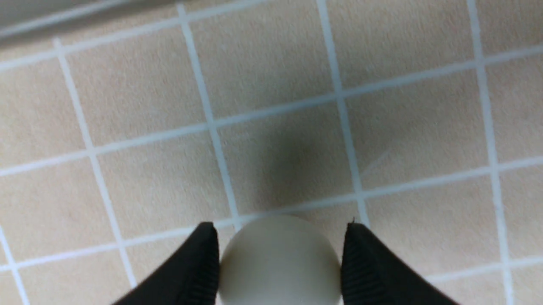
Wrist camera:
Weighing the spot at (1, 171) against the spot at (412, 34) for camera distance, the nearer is the spot at (412, 34).
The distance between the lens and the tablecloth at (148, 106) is 0.140m.
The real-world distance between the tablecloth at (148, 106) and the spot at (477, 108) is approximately 0.116m.
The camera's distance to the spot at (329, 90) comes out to 0.134m.
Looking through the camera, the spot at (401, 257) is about 0.144m away.
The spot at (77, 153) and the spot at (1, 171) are 0.033m apart.
